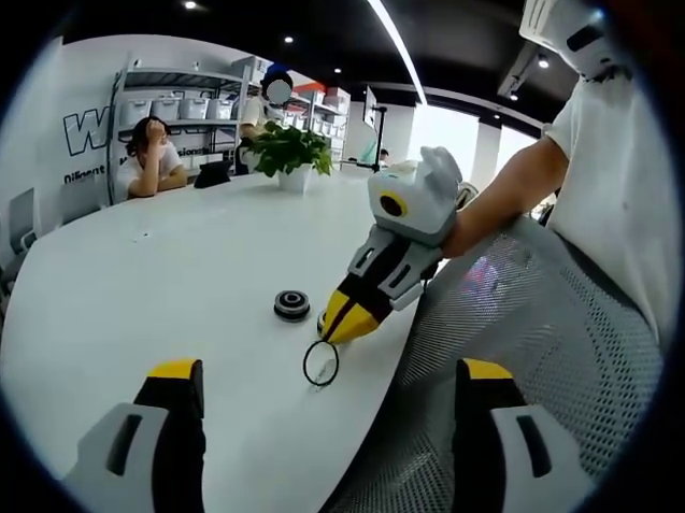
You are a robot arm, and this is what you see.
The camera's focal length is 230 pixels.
Operator: Depth reading at the spot at column 433, row 114 (m)?
Robot: Its depth is about 4.693m.
Operator: From the camera, how far is the potted plant seen at column 285, row 148 (m)?
Robot: The depth is 0.816m.
Operator: What's the camera depth reading for the spot at column 172, row 117 (m)?
Robot: Roughly 1.408m.
Operator: Is the spot at column 439, row 357 less than 0.09m from the camera?
Robot: no
Operator: Depth reading at the spot at column 508, row 340 (m)?
Robot: Around 0.143m.
Operator: Does the camera see the spot at column 285, row 260 at a greater distance than the spot at column 304, row 356?
Robot: yes
